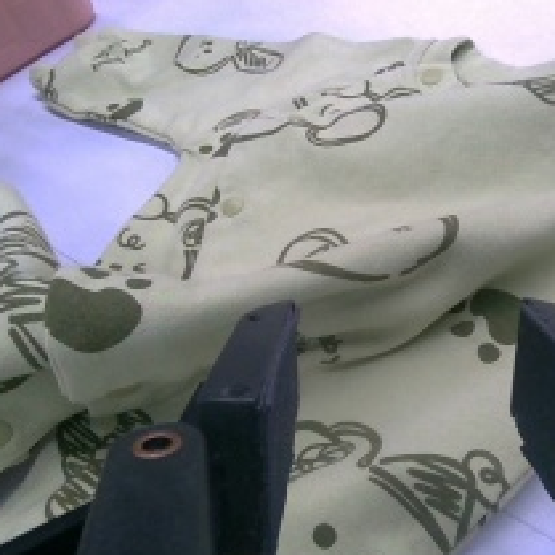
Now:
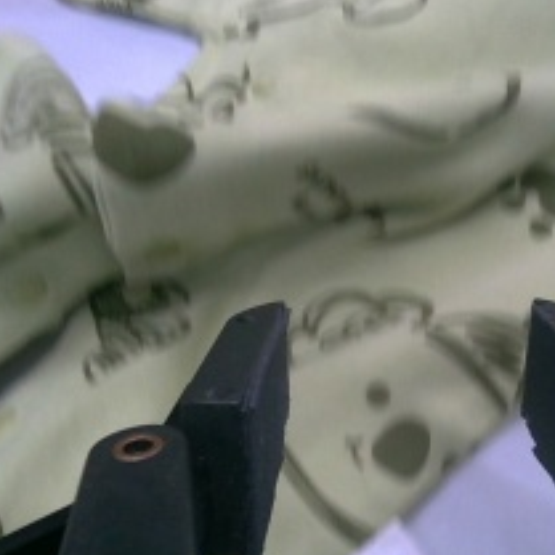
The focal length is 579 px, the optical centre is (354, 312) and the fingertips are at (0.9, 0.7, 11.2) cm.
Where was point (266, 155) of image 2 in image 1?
[214, 308]
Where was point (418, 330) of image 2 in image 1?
[364, 464]
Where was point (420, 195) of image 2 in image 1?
[370, 327]
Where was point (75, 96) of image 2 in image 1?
[42, 246]
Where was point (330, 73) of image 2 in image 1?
[294, 193]
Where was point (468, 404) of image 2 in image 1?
[411, 545]
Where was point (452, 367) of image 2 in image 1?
[396, 505]
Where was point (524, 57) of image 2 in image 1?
[474, 180]
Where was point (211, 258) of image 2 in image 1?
[172, 393]
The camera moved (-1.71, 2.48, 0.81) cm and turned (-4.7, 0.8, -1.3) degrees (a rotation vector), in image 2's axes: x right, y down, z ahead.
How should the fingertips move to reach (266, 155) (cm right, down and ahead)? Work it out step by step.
Match in image 1: (214, 308)
Lens distortion: small
Corrected for the turn = (214, 308) rotated by (4.7, -0.8, 1.3) degrees = (205, 257)
Parallax in y = 257 - 155 = 102 px
Pixels from centre = 257 - 312 = -55 px
Depth = (focal length * move down - pixels from centre * move ahead) / parallax = (579 * 2.48 - (-55) * 0.81) / 102 = (1435.92 - (-44.55)) / 102 = 1480.47 / 102 = 14.5 cm
Right of the camera = (x - centre x) * depth / focal length = (266 - 354) * 14.5 / 579 = -2.2 cm
Down from the camera = (y - centre y) * depth / focal length = (155 - 312) * 14.5 / 579 = -3.9 cm
From the fingertips = (right, down, depth) - fingertips = (-2.2, -3.9, 14.5) - (0.9, 0.7, 11.2) = (-3.1, -4.6, 3.3) cm
Between the fingers? no
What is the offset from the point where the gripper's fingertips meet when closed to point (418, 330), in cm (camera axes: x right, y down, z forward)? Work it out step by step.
Match in image 1: (364, 464)
Lens distortion: small
Corrected for the turn = (364, 464) rotated by (4.7, -0.8, 1.3) degrees = (353, 414)
Parallax in y = 414 - 330 = 84 px
Pixels from centre = 414 - 312 = 102 px
Depth = (focal length * move down - pixels from centre * move ahead) / parallax = (579 * 2.48 - 102 * 0.81) / 84 = (1435.92 - 82.62) / 84 = 1353.3 / 84 = 16.1 cm
Right of the camera = (x - centre x) * depth / focal length = (418 - 354) * 16.1 / 579 = 1.8 cm
Down from the camera = (y - centre y) * depth / focal length = (330 - 312) * 16.1 / 579 = 0.5 cm
From the fingertips = (right, down, depth) - fingertips = (1.8, 0.5, 16.1) - (0.9, 0.7, 11.2) = (0.9, -0.2, 4.9) cm
Between the fingers? no
